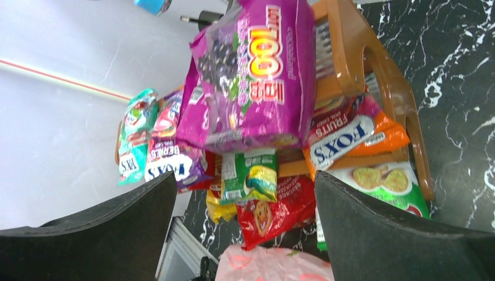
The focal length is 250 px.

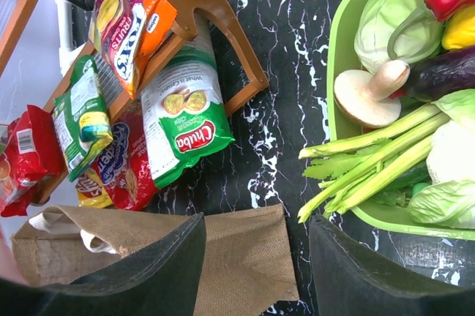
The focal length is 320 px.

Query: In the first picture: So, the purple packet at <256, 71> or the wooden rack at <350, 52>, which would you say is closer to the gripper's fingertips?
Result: purple packet
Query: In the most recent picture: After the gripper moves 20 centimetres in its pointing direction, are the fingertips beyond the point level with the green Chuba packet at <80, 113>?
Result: No.
